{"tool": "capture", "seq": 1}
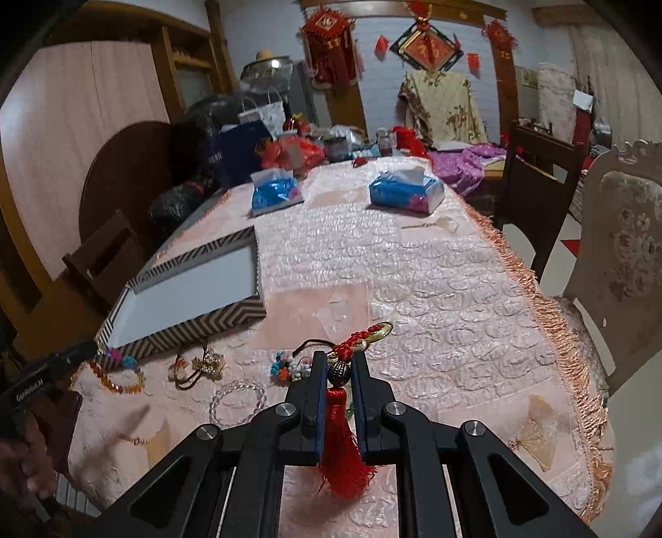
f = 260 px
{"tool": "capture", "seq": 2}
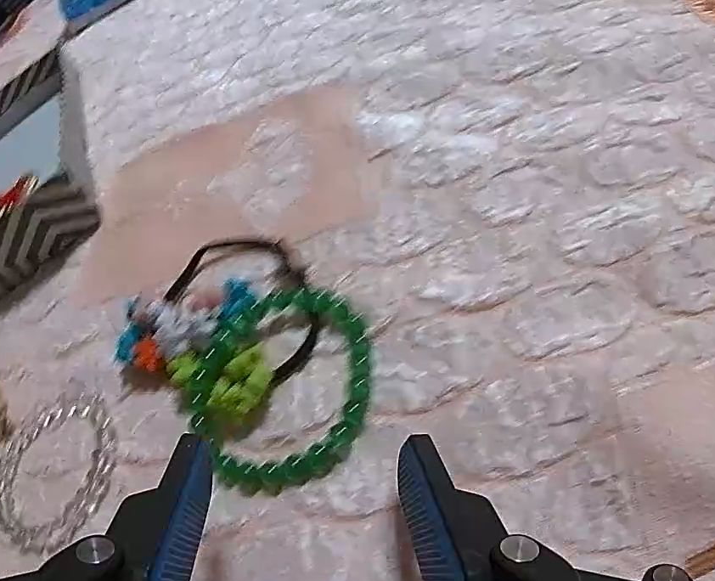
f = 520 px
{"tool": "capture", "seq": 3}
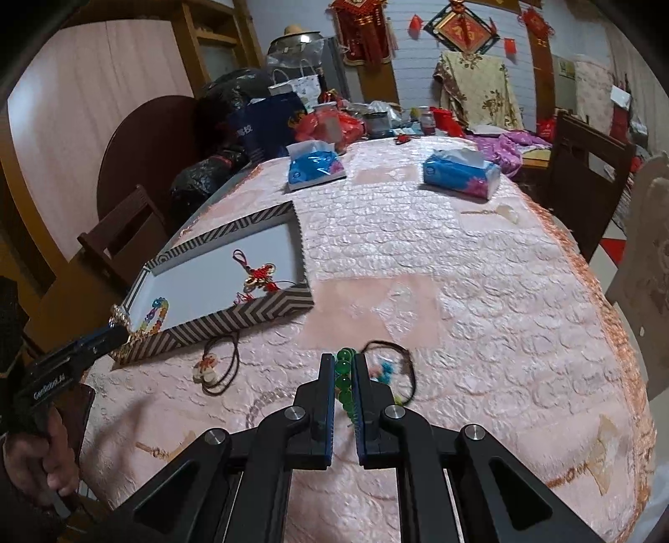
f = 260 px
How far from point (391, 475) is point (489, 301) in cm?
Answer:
19.1 cm.
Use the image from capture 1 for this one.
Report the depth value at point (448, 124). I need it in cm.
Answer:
238.9 cm.
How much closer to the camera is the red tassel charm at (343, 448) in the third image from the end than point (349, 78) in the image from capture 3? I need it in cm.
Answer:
182.2 cm.
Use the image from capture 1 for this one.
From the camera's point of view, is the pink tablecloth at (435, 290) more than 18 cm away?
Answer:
Yes.
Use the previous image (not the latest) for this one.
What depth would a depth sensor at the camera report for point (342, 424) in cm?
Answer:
14.7 cm.
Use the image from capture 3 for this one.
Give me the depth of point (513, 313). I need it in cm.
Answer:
21.7 cm.
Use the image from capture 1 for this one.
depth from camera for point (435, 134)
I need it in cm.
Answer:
245.6 cm.
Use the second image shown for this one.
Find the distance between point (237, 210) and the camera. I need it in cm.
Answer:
21.3 cm.
